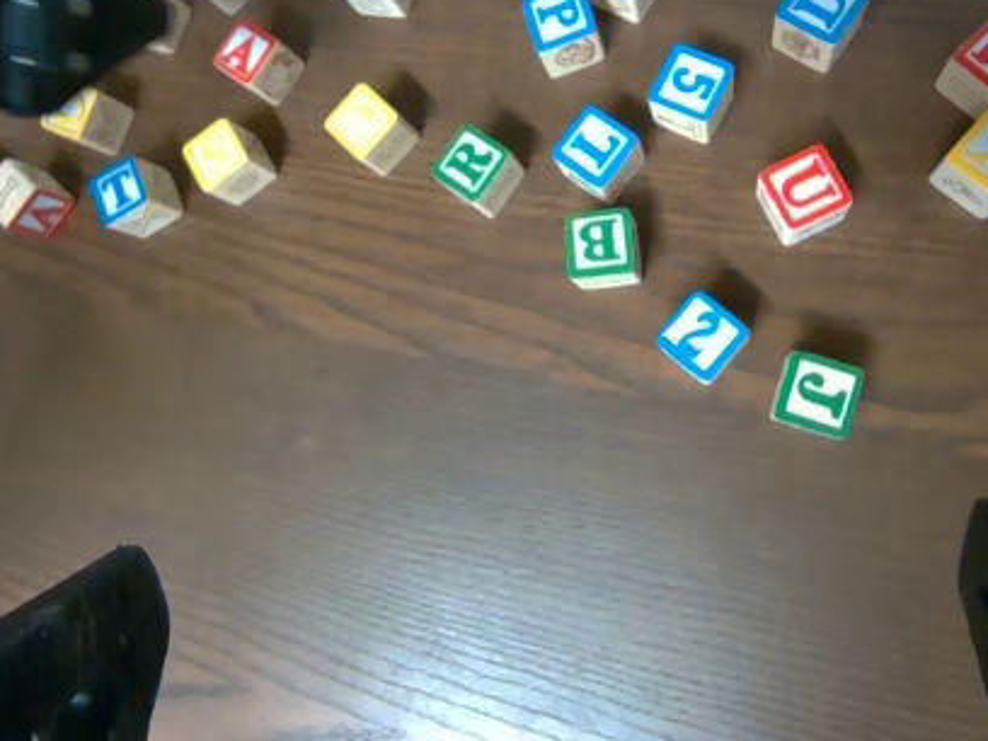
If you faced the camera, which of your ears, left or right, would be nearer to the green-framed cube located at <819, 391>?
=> left
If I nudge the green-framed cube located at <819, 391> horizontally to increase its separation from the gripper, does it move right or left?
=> right
